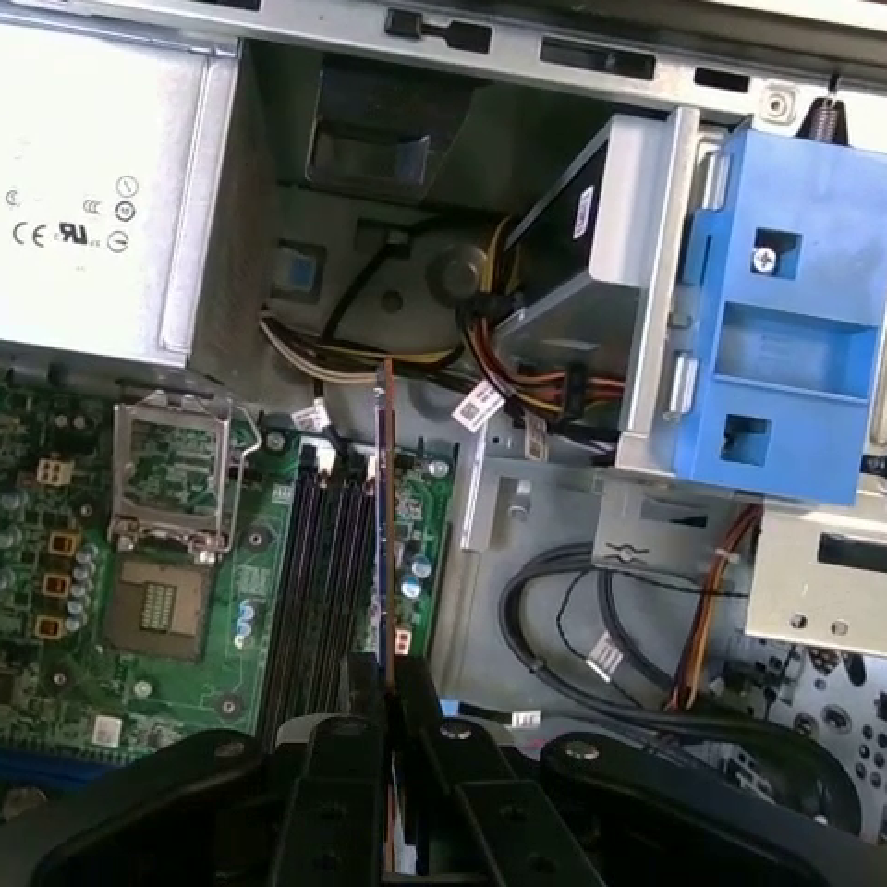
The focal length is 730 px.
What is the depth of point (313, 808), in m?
0.087
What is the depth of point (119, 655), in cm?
31.9
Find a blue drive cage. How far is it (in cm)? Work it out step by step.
Location: (788, 267)
Edge pixels: (751, 489), (809, 141)
Size in pixels = √((809 − 751)² + (489 − 141)²) = 353 px
Real size ≈ 8.1 cm
Distance = focal length × real size ÷ size in pixels = 730 × 8.1 ÷ 353 = 16.8 cm
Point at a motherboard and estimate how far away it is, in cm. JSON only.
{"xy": [102, 564], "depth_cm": 31.8}
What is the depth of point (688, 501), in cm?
27.9
